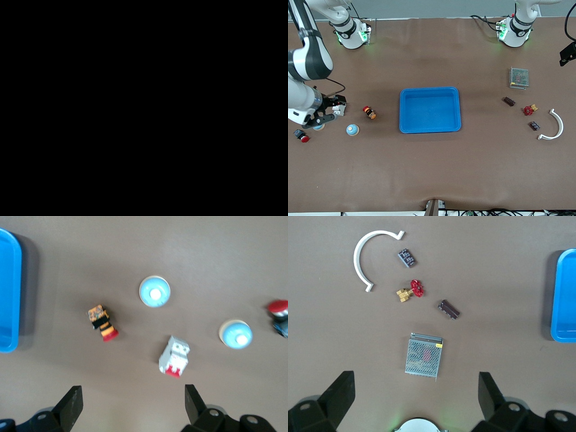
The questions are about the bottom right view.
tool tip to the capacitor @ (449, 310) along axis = 44cm.
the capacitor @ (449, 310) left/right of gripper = Right.
